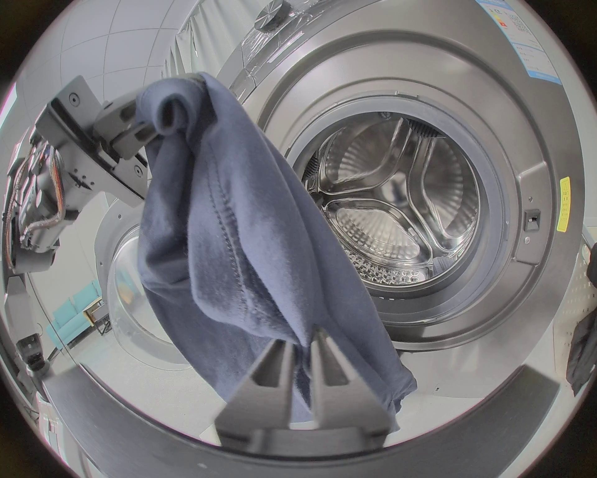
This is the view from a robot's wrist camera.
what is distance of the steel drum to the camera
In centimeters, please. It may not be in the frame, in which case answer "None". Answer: 39.3 cm
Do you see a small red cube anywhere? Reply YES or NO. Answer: NO
